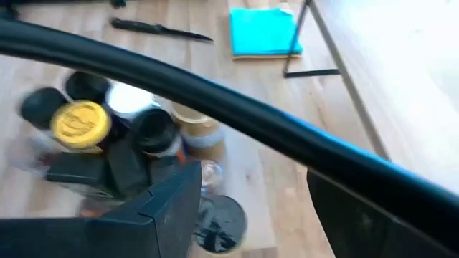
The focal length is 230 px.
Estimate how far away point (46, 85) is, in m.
0.386
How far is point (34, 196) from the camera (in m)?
0.299
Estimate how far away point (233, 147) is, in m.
0.342
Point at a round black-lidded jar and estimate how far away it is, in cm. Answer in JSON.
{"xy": [40, 104], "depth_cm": 24.4}
